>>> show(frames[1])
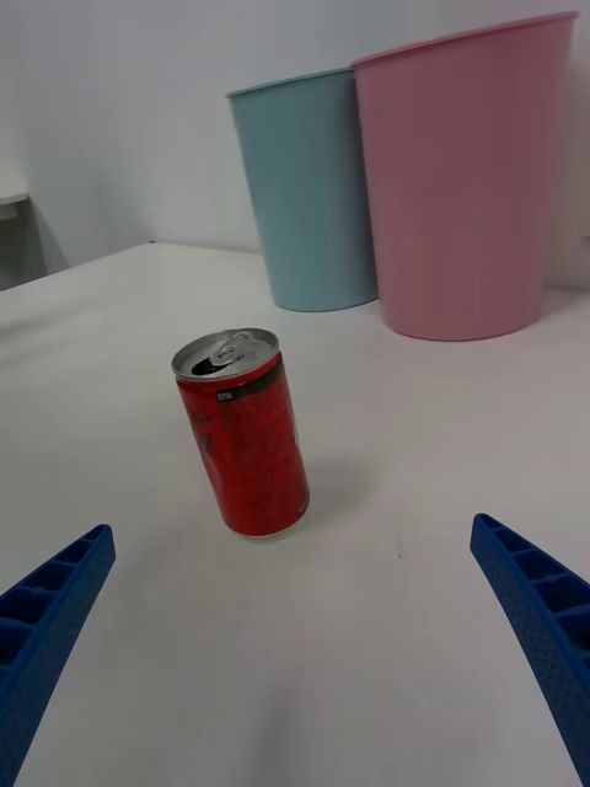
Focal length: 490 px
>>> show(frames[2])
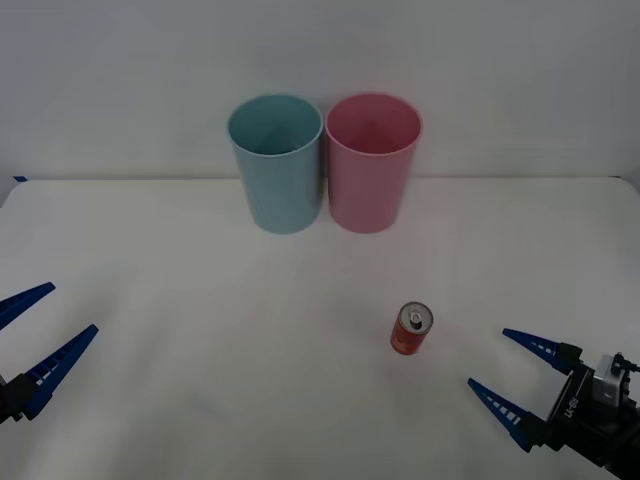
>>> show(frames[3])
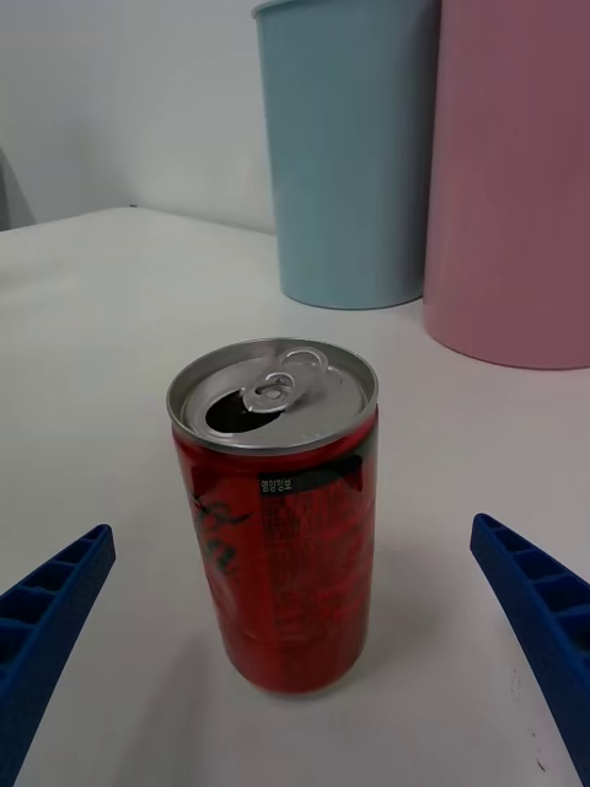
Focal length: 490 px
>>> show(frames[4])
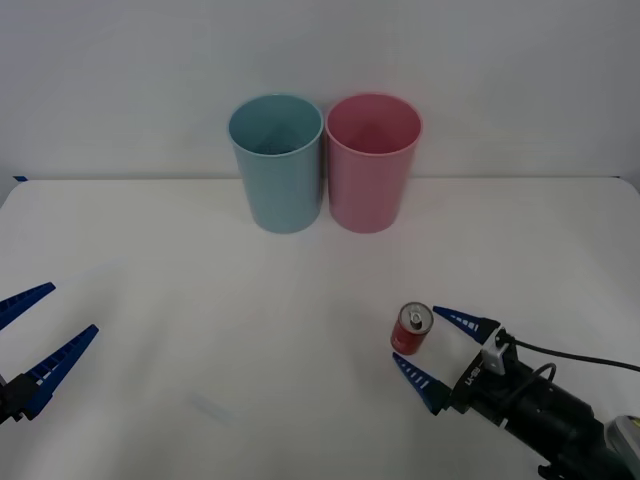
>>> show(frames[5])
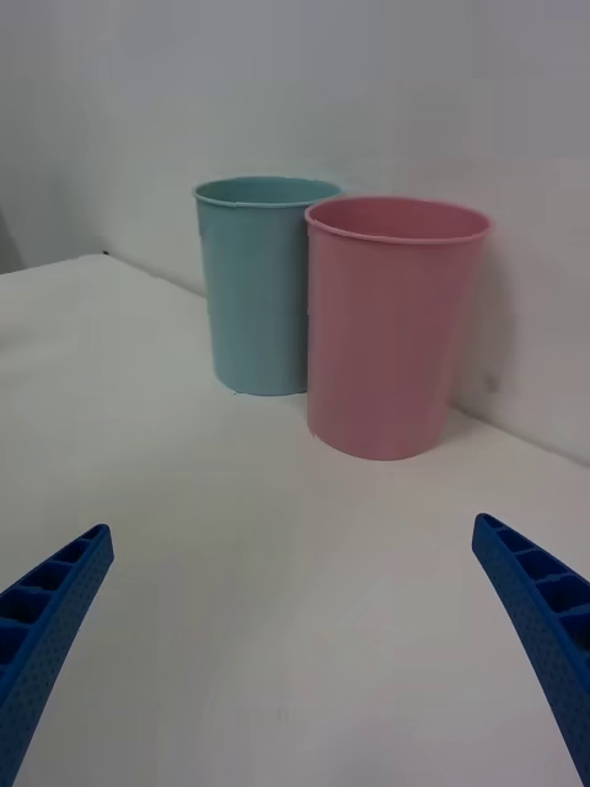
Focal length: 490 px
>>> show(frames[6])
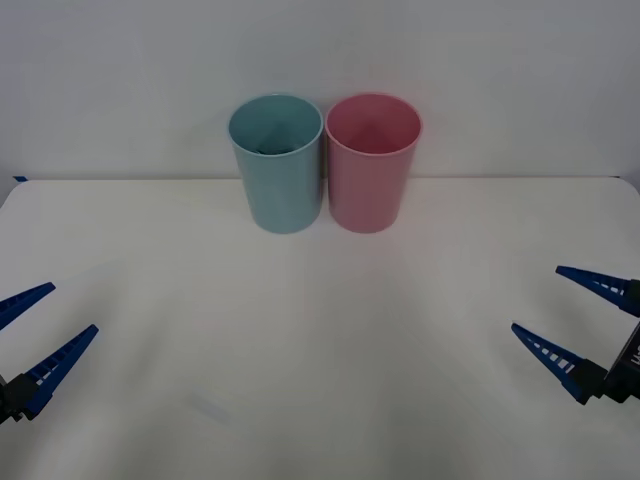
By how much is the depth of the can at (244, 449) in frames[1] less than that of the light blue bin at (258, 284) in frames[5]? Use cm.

27.2 centimeters

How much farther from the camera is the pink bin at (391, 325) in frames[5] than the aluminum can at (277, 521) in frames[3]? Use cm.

29.2 centimeters

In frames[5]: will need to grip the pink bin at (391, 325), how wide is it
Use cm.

14.2 centimeters

